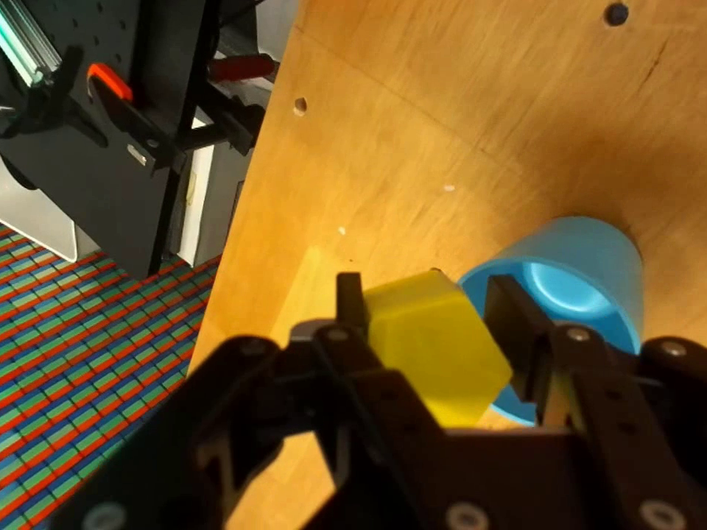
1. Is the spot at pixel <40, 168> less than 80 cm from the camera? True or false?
true
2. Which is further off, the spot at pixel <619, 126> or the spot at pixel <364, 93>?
the spot at pixel <364, 93>
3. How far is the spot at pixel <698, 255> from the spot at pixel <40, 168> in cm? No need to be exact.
57 cm
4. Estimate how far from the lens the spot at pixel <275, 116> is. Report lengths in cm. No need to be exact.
35 cm
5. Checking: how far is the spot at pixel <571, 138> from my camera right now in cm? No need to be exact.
26 cm
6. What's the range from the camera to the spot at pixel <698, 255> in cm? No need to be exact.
25 cm
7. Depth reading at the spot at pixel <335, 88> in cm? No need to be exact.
32 cm
